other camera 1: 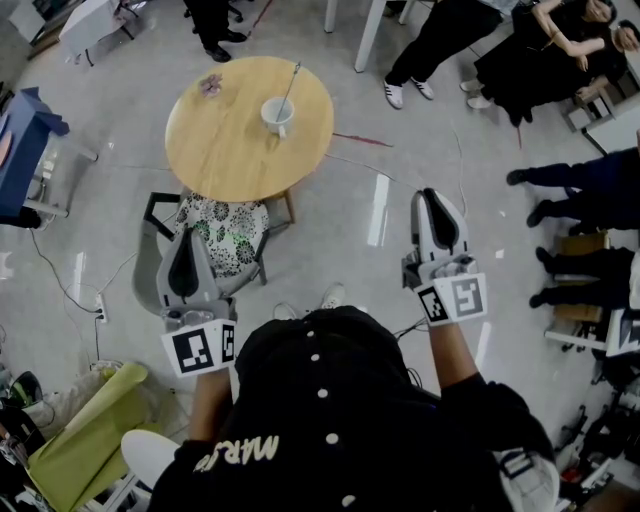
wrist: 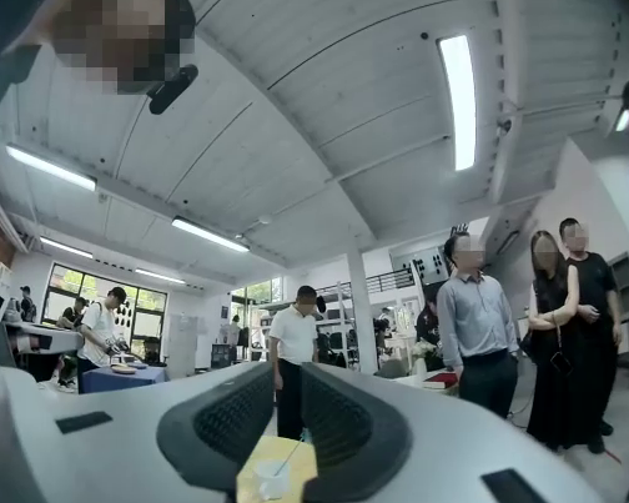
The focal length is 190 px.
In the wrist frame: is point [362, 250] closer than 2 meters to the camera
no
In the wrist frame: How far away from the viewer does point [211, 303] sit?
The camera is 5.6 meters from point [211, 303].
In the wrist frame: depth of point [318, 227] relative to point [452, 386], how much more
The gap is 2.2 meters.
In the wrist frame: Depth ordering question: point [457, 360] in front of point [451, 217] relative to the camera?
yes
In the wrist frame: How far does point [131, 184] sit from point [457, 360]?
About 3.6 meters apart.
